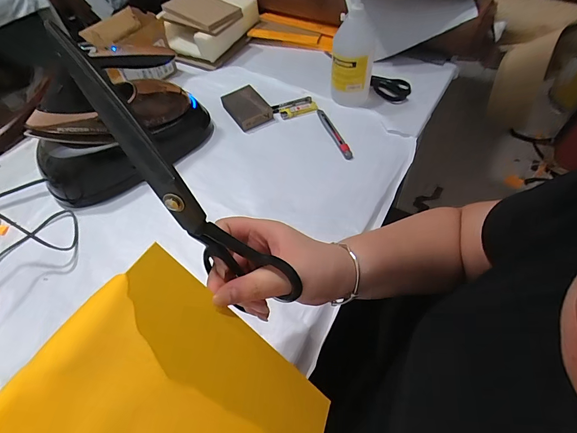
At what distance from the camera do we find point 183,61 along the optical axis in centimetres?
81.4

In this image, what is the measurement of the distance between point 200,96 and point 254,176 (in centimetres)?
25.0

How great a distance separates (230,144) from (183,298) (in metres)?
0.45

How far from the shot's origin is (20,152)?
2.170 ft

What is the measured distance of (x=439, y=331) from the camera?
1.177 ft

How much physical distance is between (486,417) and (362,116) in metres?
0.52

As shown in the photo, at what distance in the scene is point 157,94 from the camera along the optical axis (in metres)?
0.63

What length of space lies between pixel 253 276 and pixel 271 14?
2.758 feet

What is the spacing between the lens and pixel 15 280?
0.51 metres

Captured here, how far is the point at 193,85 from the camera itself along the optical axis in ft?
2.45

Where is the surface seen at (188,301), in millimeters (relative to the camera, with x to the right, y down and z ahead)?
(-73, 63, 250)

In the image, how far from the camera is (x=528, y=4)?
976 mm

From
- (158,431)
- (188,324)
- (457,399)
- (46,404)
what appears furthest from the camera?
(457,399)

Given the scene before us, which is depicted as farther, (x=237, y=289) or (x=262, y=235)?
(x=262, y=235)

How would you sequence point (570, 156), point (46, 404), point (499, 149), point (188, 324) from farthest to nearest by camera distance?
point (499, 149)
point (570, 156)
point (188, 324)
point (46, 404)

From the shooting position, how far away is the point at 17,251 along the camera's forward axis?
544 millimetres

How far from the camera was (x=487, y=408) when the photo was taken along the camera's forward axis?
334mm

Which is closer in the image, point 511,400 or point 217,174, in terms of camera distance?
point 511,400

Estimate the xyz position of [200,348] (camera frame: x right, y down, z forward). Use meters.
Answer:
(-0.063, 0.095, 0.244)

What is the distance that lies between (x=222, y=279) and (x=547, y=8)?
1328mm

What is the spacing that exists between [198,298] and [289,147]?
1.423 feet

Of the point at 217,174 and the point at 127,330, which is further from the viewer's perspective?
the point at 217,174

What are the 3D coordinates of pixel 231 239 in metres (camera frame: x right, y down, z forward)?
(-0.045, 0.018, 0.271)
